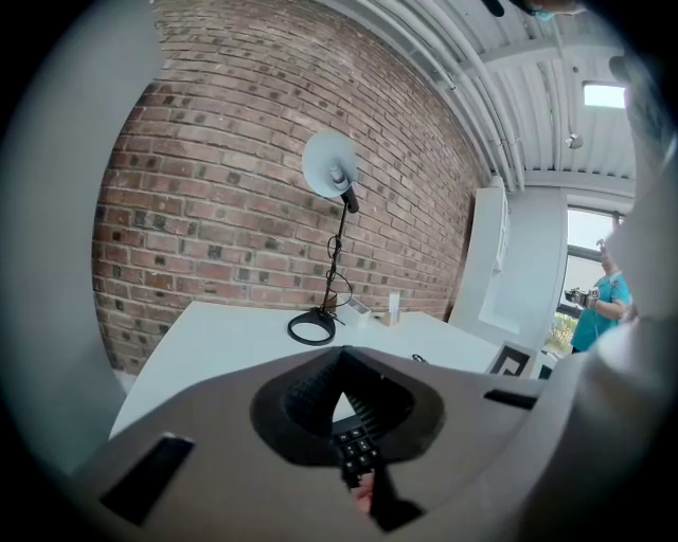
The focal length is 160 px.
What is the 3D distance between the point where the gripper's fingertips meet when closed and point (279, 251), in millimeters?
482

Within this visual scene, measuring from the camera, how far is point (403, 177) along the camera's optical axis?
0.74 m

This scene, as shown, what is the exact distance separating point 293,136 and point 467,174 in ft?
5.25

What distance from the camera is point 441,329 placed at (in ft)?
2.36

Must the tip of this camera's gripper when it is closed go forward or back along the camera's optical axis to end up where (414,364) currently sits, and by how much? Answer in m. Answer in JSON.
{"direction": "back", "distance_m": 0.037}

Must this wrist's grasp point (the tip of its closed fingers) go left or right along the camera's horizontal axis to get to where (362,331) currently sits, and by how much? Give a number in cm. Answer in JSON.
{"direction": "right", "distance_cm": 7.2}

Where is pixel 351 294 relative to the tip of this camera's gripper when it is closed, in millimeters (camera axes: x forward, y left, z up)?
(606, -42, -61)

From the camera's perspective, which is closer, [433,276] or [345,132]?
[345,132]

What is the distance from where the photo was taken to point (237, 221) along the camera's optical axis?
17.30 inches

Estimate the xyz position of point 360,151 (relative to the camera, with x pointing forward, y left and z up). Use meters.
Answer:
(0.591, -0.088, 0.504)

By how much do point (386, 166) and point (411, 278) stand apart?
2.118 feet

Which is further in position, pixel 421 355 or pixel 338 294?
pixel 338 294

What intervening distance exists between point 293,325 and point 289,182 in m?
0.47

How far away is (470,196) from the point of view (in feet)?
4.04

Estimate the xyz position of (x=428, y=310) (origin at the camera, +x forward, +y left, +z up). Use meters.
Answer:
(1.139, -0.691, -0.323)

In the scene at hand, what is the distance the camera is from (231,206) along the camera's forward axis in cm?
42.0

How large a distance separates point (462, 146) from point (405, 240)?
4.201 ft

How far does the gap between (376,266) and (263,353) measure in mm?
604

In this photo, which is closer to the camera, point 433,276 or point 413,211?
point 413,211

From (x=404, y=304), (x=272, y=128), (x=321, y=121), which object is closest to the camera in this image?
(x=272, y=128)

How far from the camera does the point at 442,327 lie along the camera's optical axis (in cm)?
76.2

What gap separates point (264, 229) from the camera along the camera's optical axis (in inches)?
19.13

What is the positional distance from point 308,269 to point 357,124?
66.4 cm

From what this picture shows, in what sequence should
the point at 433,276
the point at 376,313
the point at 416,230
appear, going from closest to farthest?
1. the point at 376,313
2. the point at 416,230
3. the point at 433,276

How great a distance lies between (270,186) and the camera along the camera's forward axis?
0.47 m

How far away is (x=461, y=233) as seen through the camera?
1210 mm

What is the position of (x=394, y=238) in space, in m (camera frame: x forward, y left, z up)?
(0.787, -0.279, 0.158)
